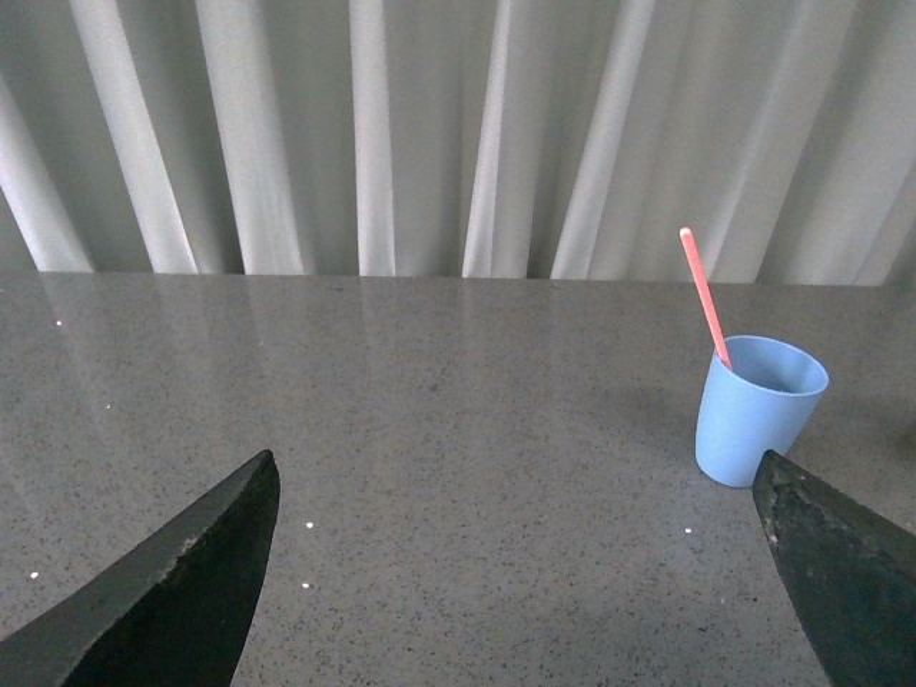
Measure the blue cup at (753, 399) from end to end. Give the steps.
Physical size: about 11.6 cm
Opposite edges: (709, 475), (786, 344)
Apparent size = sqrt((786 - 709)^2 + (475 - 344)^2) = 152 px
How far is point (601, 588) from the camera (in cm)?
36.4
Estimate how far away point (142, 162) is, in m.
0.653
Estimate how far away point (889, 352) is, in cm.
62.6
